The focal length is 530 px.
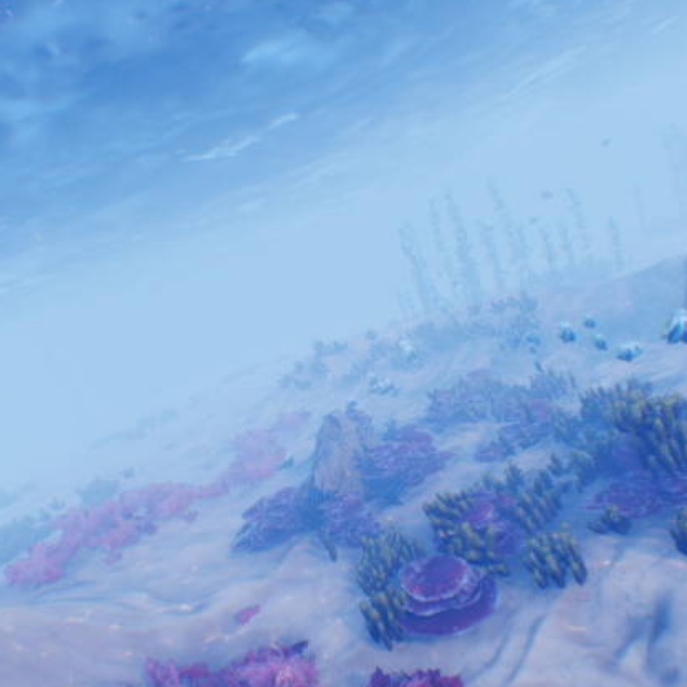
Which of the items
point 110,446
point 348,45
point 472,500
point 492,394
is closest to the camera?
point 472,500

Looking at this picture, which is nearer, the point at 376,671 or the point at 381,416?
the point at 376,671

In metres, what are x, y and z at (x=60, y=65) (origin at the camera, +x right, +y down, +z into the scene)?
(-7.14, -6.83, 14.30)

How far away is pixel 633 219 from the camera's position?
208 ft

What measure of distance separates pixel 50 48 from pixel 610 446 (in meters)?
15.3

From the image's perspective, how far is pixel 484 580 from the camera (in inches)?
332

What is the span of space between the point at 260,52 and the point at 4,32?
7.72m

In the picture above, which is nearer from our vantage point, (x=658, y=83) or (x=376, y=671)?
(x=376, y=671)

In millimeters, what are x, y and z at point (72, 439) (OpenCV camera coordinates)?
(-25297, 9213, 48054)

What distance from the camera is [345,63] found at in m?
21.6

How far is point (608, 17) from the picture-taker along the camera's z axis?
29.2m

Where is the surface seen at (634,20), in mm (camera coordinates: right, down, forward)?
(15825, -17164, 31852)

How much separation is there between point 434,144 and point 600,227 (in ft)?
105

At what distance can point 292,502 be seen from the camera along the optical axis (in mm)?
12459

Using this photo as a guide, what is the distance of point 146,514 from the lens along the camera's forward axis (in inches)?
595

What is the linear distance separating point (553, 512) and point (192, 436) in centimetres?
2316

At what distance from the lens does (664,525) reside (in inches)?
298

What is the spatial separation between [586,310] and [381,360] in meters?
9.40

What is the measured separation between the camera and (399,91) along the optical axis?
91.8 feet

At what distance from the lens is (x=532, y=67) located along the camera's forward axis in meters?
33.3

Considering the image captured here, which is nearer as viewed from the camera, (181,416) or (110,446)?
(110,446)

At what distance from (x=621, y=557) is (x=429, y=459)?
623 cm

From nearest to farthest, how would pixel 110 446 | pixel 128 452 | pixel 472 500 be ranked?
1. pixel 472 500
2. pixel 128 452
3. pixel 110 446
